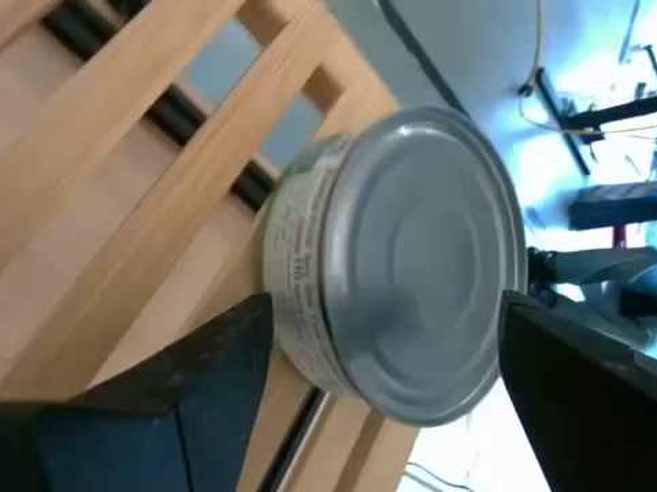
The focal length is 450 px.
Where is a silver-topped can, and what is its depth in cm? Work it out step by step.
Pixel: (400, 267)
Endpoints: (388, 116), (401, 422)
Size in the image = √((401 − 388)² + (422 − 116)²) = 306 px
True size ≈ 8.4 cm
Distance = focal length × true size ÷ size in the image = 450 × 8.4 ÷ 306 = 12.4 cm
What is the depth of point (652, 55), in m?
3.09
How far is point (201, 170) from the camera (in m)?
0.12
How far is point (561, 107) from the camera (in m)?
2.38
